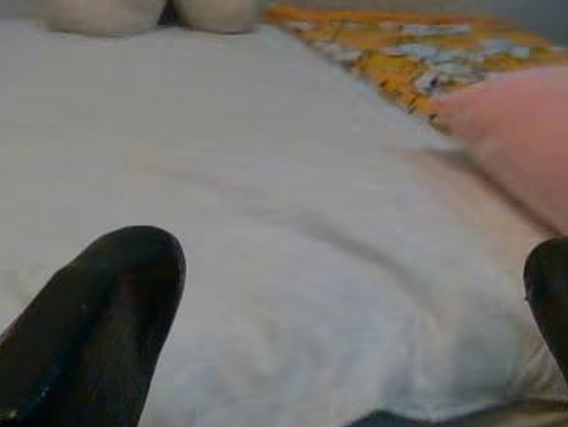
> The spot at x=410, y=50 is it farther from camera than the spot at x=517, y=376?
yes
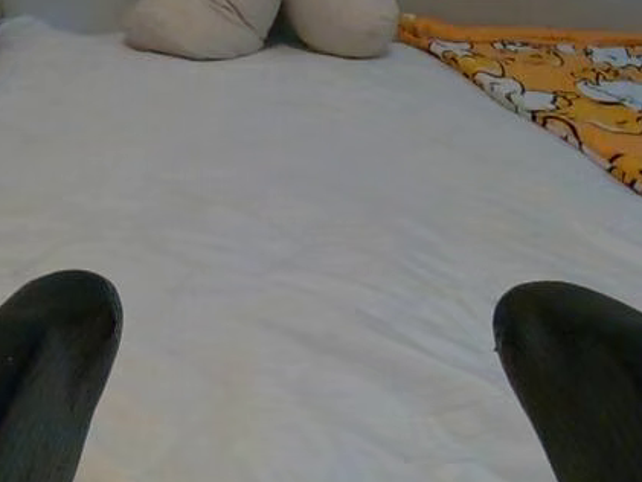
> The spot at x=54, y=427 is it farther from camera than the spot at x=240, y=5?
no
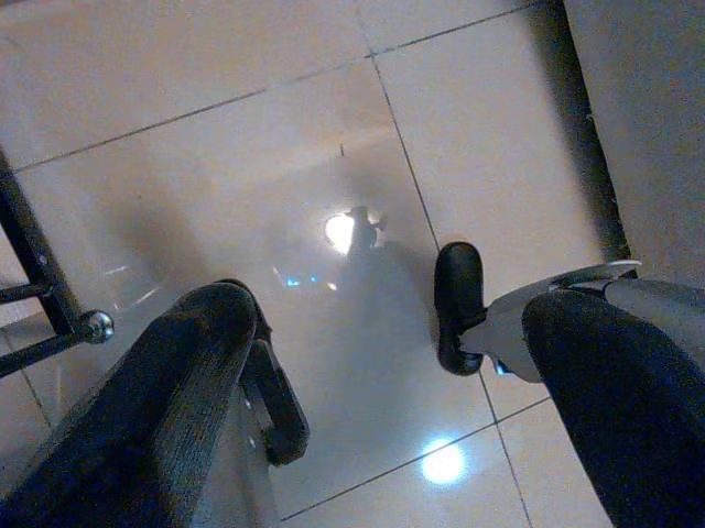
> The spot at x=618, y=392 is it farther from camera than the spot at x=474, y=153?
no
